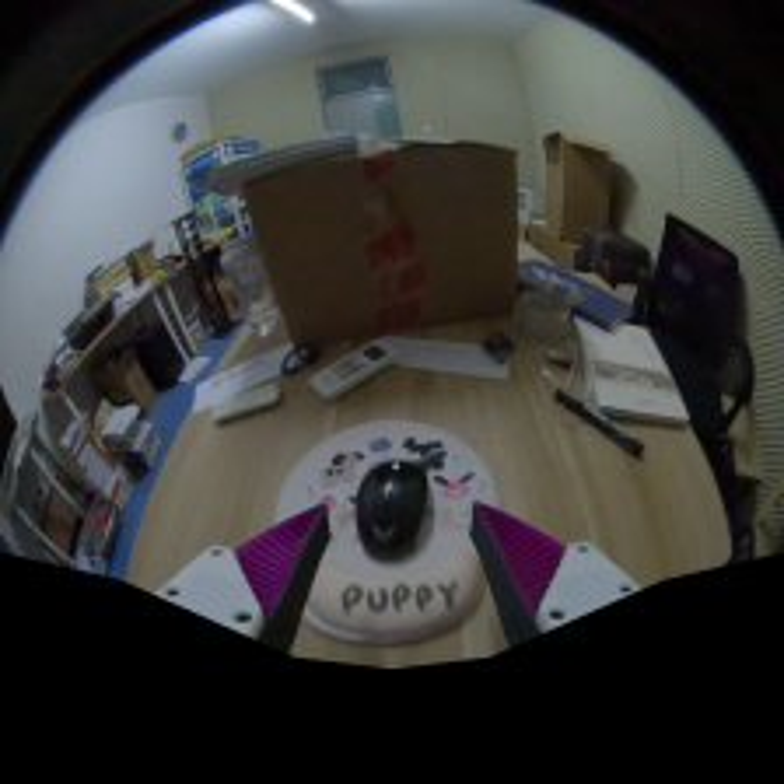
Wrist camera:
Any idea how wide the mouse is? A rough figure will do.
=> About 6 cm.
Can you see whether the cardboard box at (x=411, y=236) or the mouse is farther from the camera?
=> The cardboard box.
